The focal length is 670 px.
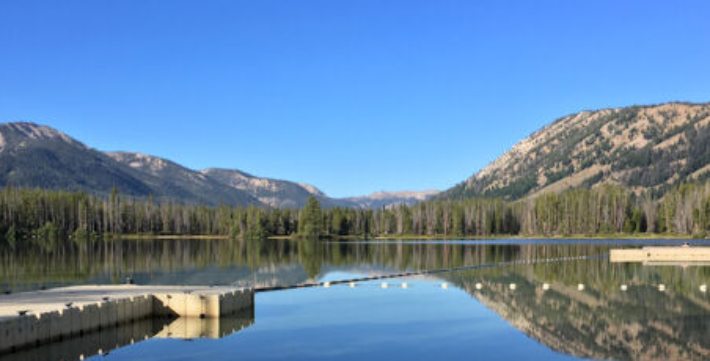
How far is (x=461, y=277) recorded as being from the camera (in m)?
57.8

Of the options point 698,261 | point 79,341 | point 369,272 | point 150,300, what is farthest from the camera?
point 698,261

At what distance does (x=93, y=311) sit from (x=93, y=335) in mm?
1091

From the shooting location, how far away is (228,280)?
53165mm

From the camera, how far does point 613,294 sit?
43.9m

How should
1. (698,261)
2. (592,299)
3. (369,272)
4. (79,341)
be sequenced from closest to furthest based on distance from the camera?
1. (79,341)
2. (592,299)
3. (369,272)
4. (698,261)

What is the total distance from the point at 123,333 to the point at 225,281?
22863 mm

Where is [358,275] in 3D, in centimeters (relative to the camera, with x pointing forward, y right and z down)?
(6064, 34, 863)

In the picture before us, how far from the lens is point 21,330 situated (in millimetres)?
24165

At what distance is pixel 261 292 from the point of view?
148 ft

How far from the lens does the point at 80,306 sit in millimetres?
28196

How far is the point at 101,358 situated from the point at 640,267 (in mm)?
57795

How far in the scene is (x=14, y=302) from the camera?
3105 cm

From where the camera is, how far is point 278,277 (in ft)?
192

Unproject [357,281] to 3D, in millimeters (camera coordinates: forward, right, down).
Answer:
(53772, 177, 8162)

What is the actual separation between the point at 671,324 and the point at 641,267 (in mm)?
38390

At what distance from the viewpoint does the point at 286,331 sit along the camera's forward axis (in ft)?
99.1

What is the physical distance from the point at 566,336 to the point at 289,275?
35072 millimetres

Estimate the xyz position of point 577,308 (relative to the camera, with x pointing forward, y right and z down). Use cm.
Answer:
(3741, 1237, 715)

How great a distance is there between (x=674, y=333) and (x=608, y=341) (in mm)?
3972

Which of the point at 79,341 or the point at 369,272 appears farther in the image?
the point at 369,272

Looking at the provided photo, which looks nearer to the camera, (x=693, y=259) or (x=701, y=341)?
(x=701, y=341)
